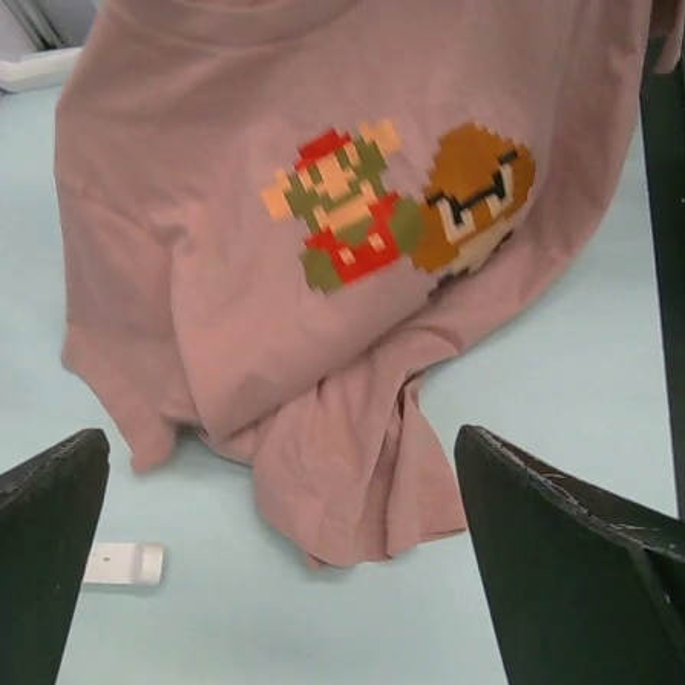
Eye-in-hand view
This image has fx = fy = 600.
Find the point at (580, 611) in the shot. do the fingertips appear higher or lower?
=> higher
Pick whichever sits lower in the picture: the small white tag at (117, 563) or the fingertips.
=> the small white tag at (117, 563)
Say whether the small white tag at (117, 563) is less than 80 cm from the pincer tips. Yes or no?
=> yes
